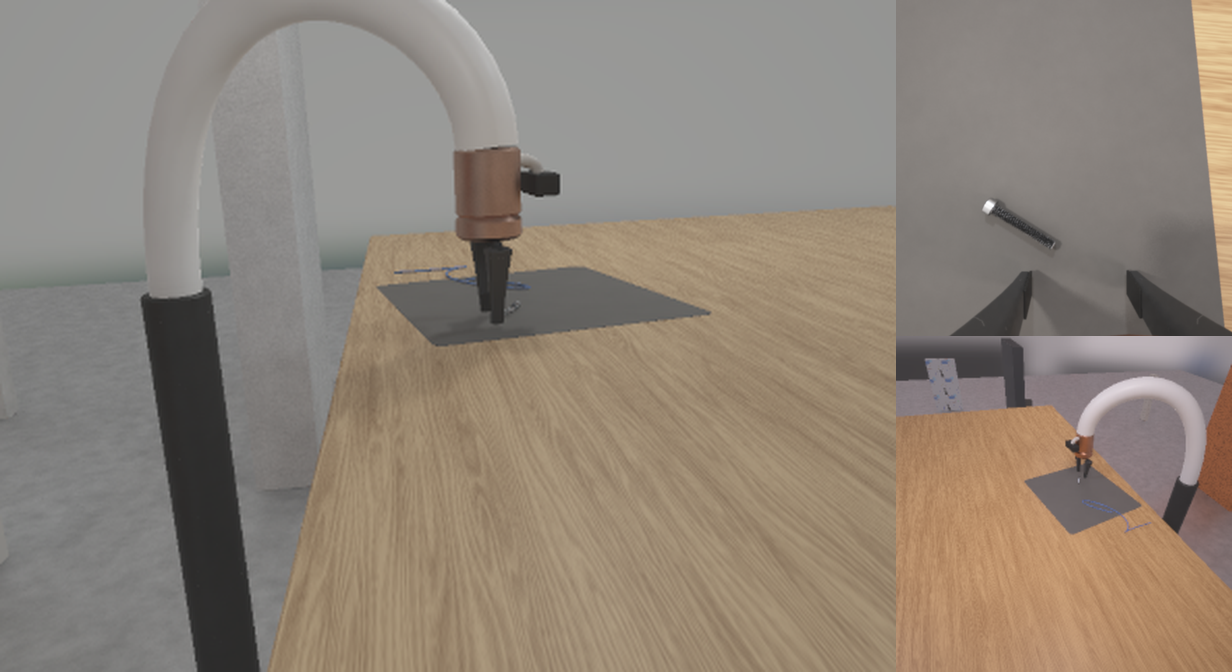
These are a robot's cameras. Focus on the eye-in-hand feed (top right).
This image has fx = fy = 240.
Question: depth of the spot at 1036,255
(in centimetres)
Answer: 13.4 centimeters

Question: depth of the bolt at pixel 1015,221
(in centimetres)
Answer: 12.8 centimeters

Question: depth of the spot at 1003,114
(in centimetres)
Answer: 13.6 centimeters

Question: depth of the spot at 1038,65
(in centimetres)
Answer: 13.6 centimeters

